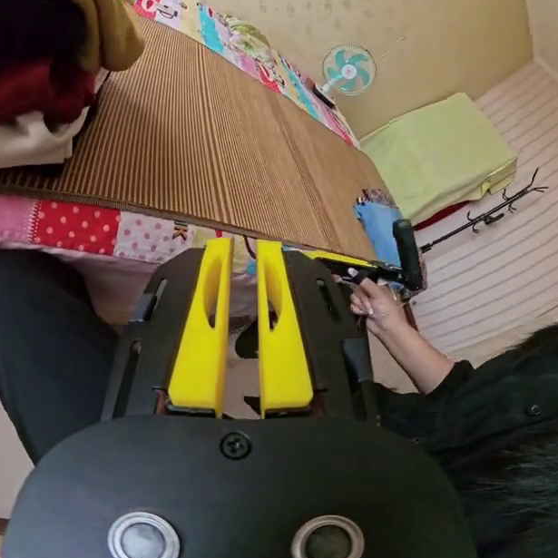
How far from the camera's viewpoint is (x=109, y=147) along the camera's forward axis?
0.288 m

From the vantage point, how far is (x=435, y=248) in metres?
2.272

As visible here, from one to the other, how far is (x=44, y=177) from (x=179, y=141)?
25.1cm

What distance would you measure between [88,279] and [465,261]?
2725mm

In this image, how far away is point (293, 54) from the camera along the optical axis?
4.292ft

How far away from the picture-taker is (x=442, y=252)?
2240 millimetres

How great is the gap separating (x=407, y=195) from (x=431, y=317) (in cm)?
121.2

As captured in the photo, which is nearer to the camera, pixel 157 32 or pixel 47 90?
pixel 47 90

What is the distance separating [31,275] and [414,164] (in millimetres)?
2512

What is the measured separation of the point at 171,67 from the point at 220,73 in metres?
0.235

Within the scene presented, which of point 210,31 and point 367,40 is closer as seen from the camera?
point 210,31

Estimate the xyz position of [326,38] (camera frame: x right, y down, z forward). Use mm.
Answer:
(376, -1564, 1217)

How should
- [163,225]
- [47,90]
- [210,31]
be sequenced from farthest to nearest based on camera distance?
1. [210,31]
2. [163,225]
3. [47,90]

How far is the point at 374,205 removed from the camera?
0.946 metres

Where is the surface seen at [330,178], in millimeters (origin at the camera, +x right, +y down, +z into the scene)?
(191, -351, 861)

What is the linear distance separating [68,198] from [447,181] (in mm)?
2426

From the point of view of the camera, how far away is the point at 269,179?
56.7 cm

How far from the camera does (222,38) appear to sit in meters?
0.810

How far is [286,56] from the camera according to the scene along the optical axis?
4.315 ft

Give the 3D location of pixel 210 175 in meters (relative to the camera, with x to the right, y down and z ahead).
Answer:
(-0.121, -0.185, 0.426)

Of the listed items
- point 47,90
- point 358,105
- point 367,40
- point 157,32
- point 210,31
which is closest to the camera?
point 47,90

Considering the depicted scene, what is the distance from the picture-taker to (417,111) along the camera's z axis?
1910mm
